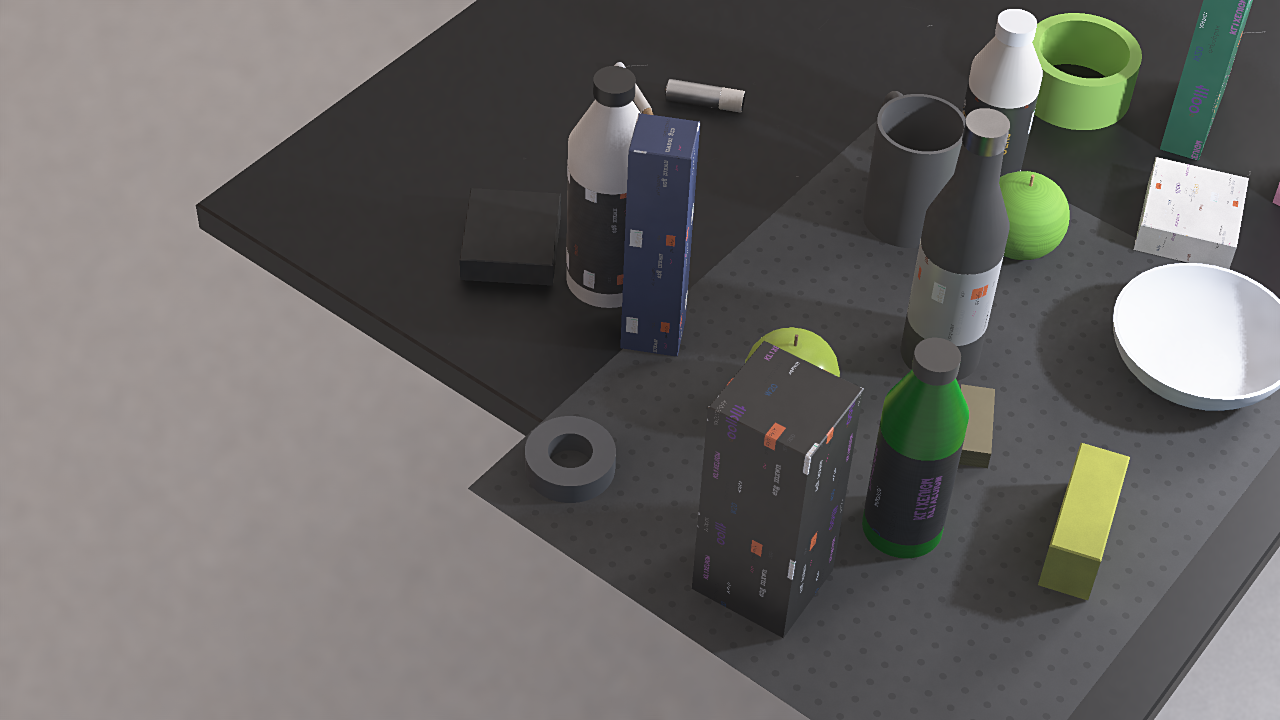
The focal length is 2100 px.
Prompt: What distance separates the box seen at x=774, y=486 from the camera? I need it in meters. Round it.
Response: 1.3

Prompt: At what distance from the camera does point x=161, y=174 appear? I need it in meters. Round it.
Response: 2.8

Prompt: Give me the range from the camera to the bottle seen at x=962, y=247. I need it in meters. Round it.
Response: 1.5

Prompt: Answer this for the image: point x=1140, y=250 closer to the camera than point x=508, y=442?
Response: Yes.

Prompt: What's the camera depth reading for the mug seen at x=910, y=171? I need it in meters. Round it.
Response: 1.6

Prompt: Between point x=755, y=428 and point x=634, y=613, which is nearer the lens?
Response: point x=755, y=428

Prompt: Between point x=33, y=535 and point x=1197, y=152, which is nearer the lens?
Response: point x=1197, y=152

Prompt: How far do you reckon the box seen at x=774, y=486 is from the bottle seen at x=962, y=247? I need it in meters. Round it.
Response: 0.3

